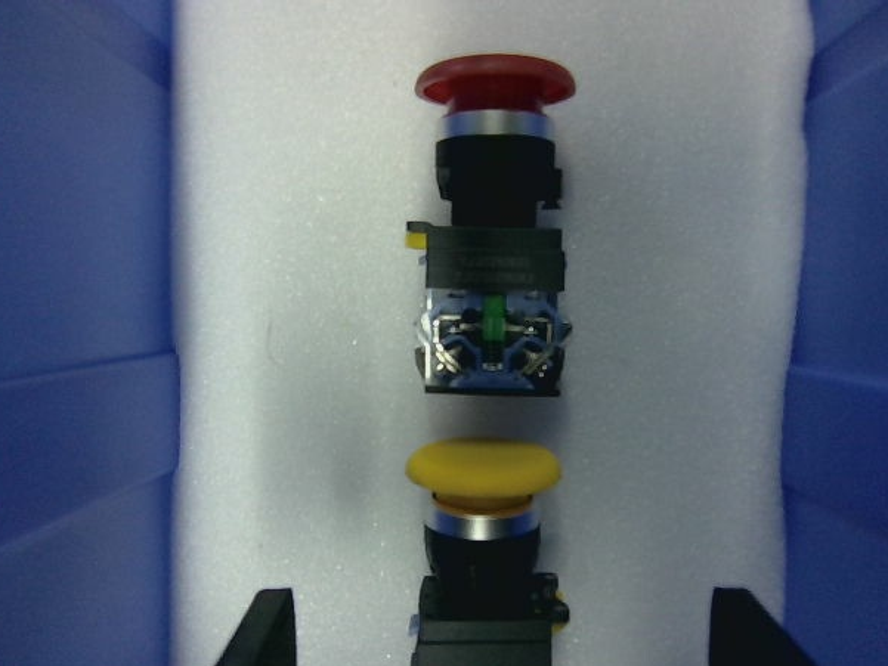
**Question:** Taking the top-left corner as the origin, which would have the minimum y pixel coordinate, the yellow mushroom-capped push button at 483,468 or the white foam?
**Answer:** the white foam

**Question:** Rotate this picture by 180°. Which side is the red-capped push button at 513,81 on relative to the white foam, right or left?
**Answer:** left

**Question:** Working up from the photo's lower edge, would the yellow mushroom-capped push button at 483,468 be met later than the white foam?
**Answer:** no

**Question:** Would pushing the yellow mushroom-capped push button at 483,468 to the right, as seen from the camera, move it toward the white foam?
**Answer:** no

